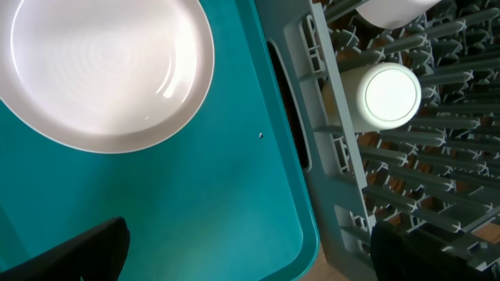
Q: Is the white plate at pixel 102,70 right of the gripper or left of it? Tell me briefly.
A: The white plate at pixel 102,70? left.
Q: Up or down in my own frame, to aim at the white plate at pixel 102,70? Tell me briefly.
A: Shift up.
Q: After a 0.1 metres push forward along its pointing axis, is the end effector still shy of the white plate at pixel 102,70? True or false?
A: true
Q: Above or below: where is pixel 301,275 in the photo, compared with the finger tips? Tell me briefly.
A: Pixel 301,275 appears below the finger tips in the photo.
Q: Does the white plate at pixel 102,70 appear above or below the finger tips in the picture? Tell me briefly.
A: In the picture, the white plate at pixel 102,70 is above the finger tips.
